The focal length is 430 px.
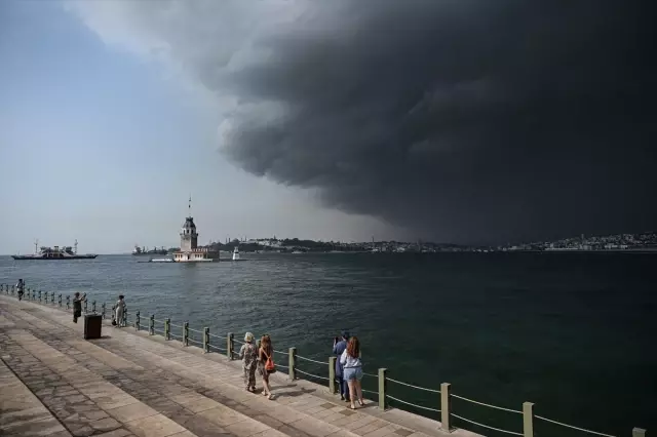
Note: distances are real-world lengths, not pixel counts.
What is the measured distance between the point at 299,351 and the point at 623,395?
20004mm

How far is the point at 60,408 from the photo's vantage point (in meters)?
10.4

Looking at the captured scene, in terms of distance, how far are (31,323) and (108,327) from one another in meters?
4.48

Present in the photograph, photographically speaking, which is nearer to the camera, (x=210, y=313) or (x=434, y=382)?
(x=434, y=382)

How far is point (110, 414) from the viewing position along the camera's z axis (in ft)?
33.1

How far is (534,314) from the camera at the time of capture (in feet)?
177

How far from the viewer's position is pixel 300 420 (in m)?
10.5

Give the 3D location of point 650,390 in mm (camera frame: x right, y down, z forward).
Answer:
(18031, 9634, 23953)

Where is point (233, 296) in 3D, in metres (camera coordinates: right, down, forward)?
(-16.08, 13.29, 72.38)

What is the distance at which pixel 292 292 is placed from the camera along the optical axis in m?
77.1

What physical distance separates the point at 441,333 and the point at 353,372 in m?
30.9

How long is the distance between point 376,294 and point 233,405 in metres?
64.9

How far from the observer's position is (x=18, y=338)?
20.0m

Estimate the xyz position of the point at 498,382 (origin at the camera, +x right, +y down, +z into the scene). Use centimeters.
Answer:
(977, 941, 2458)

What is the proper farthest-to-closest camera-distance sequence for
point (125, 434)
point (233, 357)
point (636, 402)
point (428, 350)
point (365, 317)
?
point (365, 317) → point (428, 350) → point (636, 402) → point (233, 357) → point (125, 434)

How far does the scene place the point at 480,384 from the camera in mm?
24031

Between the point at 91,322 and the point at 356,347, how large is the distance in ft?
51.1

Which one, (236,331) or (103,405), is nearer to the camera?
(103,405)

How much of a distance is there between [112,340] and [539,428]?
19.8m

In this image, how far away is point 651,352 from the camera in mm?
34062

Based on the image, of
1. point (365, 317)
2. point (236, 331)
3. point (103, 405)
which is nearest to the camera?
point (103, 405)

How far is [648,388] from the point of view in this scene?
24.4 m

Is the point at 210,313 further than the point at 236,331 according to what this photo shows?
Yes
